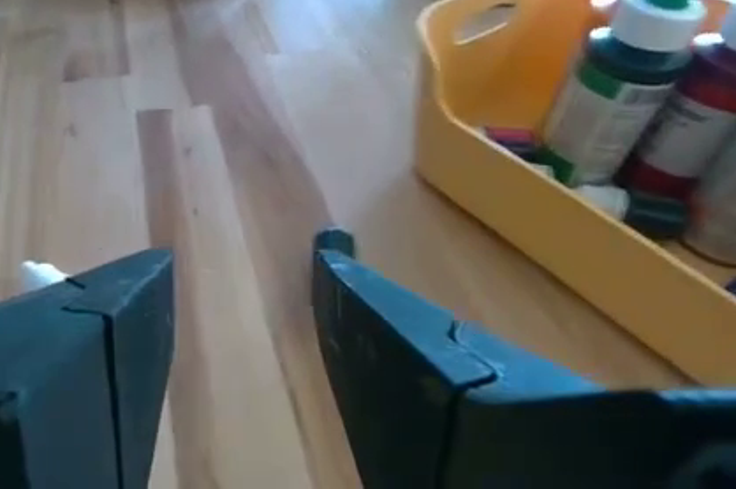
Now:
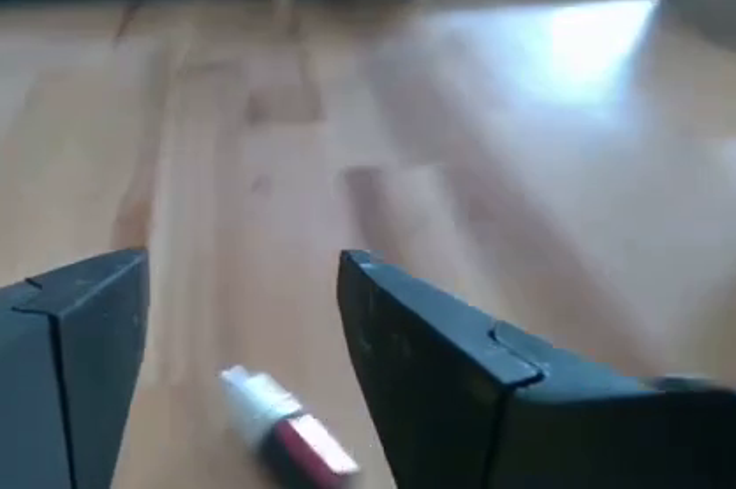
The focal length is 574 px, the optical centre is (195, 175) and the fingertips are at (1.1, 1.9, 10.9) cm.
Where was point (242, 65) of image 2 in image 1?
[64, 31]
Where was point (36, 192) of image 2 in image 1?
out of view
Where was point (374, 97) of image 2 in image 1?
[173, 51]
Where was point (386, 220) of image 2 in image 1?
[167, 148]
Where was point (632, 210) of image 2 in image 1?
[352, 126]
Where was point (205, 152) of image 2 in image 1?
[26, 108]
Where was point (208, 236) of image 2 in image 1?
[25, 177]
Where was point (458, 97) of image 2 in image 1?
[244, 47]
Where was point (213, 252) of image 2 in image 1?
[29, 188]
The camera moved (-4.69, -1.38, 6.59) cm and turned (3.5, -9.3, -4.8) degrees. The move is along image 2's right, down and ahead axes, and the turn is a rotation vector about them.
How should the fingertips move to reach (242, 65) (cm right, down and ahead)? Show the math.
Same point in image 1: (64, 31)
Lens distortion: small
Without the rotation = (64, 31) rotated by (-3.5, 9.3, 4.8) degrees = (171, 64)
Disparity in x = 171 - 242 = -71 px
Pixels from centre = 171 - 195 = -24 px
Depth = (focal length * move right - pixels from centre * move ahead) / disparity = (574 * (-4.69) - (-24) * 6.59) / (-71) = (-2692.06 - (-158.16)) / (-71) = -2533.9 / (-71) = 35.7 cm
Right of the camera = (x - centre x) * depth / focal length = (242 - 195) * 35.7 / 574 = 2.9 cm
Down from the camera = (y - centre y) * depth / focal length = (65 - 175) * 35.7 / 574 = -6.8 cm
From the fingertips = (right, down, depth) - fingertips = (2.9, -6.8, 35.7) - (1.1, 1.9, 10.9) = (1.8, -8.7, 24.8) cm
Between the fingers? no
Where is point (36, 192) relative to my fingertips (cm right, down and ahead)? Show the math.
Same point in image 1: out of view, so can't triangulate
Depth ≈ 28.1 cm
Right of the camera = (x - centre x) * depth / focal length = (36 - 195) * 28.1 / 574 = -7.8 cm
Down from the camera = (y - centre y) * depth / focal length = (192 - 175) * 28.1 / 574 = 0.8 cm
From the fingertips = (right, down, depth) - fingertips = (-7.8, 0.8, 28.1) - (1.1, 1.9, 10.9) = (-8.9, -1.1, 17.2) cm
Between the fingers? no
